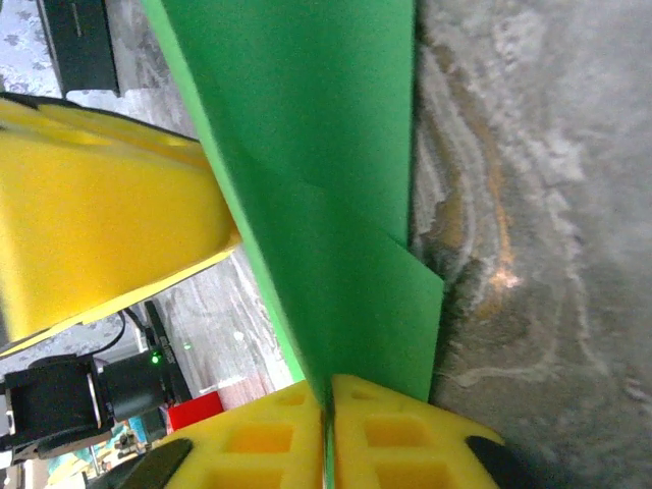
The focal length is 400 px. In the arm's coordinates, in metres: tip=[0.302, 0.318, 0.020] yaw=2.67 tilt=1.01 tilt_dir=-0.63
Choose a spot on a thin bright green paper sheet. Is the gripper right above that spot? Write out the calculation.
Thin bright green paper sheet: at (295, 87)
Spot straight below the gripper: (361, 382)
Gap right in the image ≈ 0.004 m
Gap up in the image ≈ 0.067 m
Image right, in the arm's axes = (cos(yaw), sin(yaw)) = (cos(2.67), sin(2.67)) = (-0.891, 0.454)
Image up, in the arm's axes = (-sin(yaw), cos(yaw)) = (-0.454, -0.891)
Move = gap right * image right + gap up * image up = 0.004 * (-0.891, 0.454) + 0.067 * (-0.454, -0.891) = (-0.034, -0.058) m
Target = tip + move = (0.302, 0.318) + (-0.034, -0.058) = (0.268, 0.260) m
Length of the move = sqrt((-0.034)^2 + (-0.058)^2) = 0.067 m
Lined up (within 0.02 m)? 0.067 >= 0.02, so no
